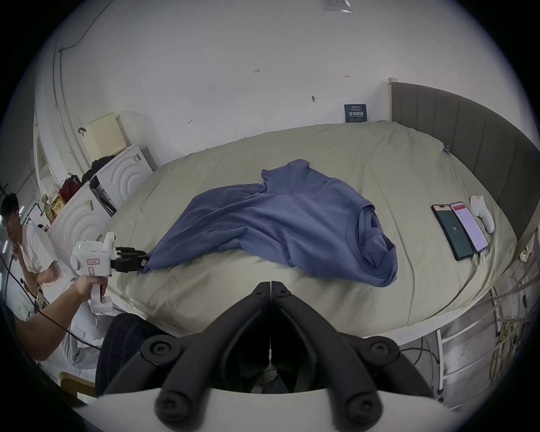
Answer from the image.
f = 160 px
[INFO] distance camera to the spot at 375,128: 68.1 cm
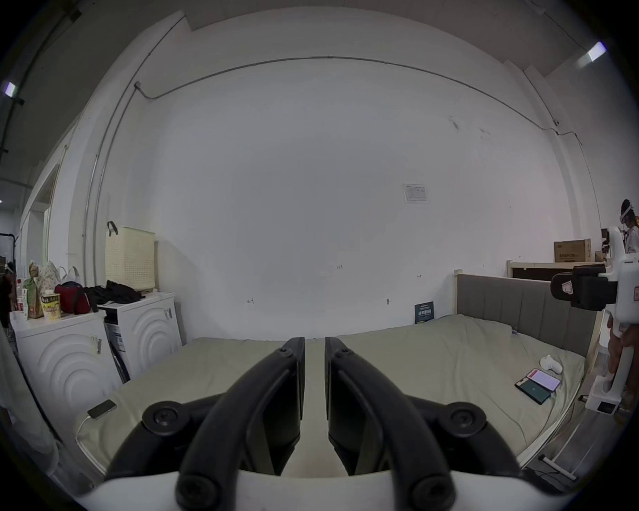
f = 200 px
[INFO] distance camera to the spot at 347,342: 112.5 cm
